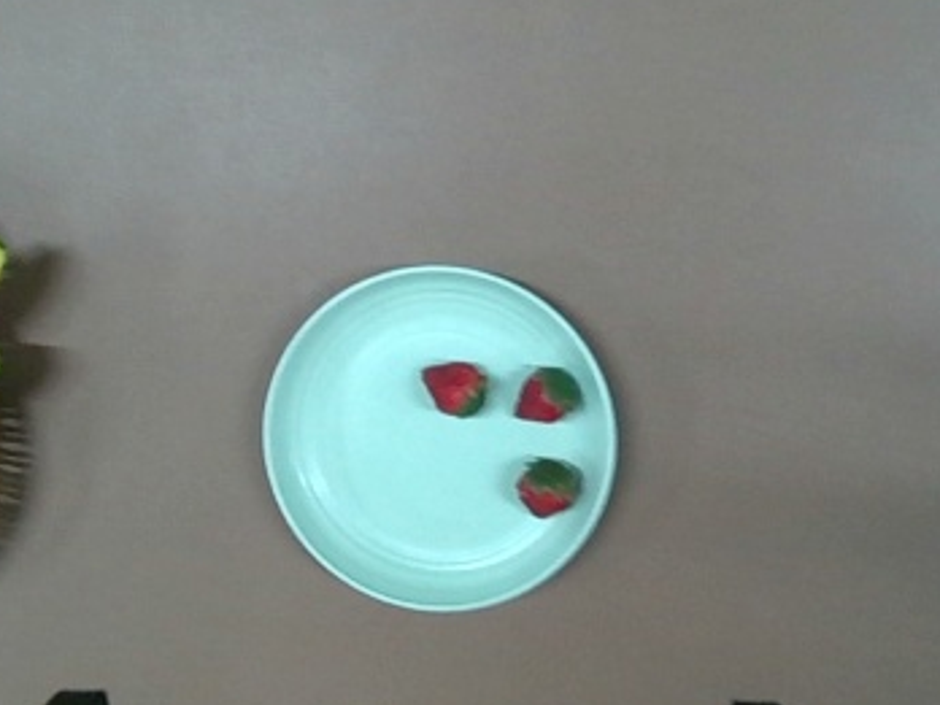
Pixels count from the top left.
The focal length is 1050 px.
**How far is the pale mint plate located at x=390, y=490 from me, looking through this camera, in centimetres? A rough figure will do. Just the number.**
62

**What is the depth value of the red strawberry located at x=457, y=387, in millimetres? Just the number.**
582

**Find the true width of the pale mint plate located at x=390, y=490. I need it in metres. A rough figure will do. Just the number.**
0.20

